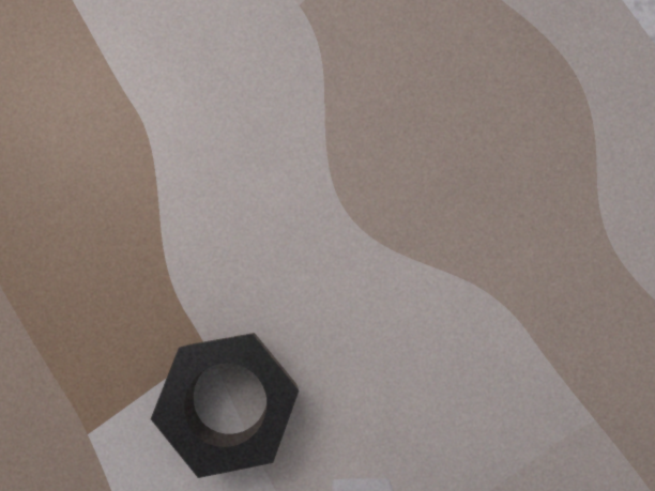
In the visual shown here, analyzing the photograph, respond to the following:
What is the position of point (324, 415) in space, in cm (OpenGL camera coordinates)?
(-0.1, -4.7, -16.5)

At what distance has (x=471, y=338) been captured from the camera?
6.76 inches

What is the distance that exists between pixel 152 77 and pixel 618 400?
0.544ft

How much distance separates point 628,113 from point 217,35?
129mm

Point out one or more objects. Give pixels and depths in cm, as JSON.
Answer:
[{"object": "nut", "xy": [211, 443], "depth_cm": 14.7}]

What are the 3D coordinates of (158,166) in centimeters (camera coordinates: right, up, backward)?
(-4.8, 2.3, -17.0)

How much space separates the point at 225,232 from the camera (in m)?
0.169

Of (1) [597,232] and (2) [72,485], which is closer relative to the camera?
(2) [72,485]

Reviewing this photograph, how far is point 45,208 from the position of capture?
0.543 feet

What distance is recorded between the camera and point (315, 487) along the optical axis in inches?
6.40

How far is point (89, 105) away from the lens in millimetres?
170

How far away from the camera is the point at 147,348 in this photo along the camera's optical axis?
0.163 metres

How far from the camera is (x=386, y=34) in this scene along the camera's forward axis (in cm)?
18.1

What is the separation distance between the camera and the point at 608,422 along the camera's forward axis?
6.79 inches

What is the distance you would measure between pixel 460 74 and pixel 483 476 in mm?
119

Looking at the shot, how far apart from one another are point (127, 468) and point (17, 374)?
39mm

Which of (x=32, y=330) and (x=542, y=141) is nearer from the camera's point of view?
(x=32, y=330)
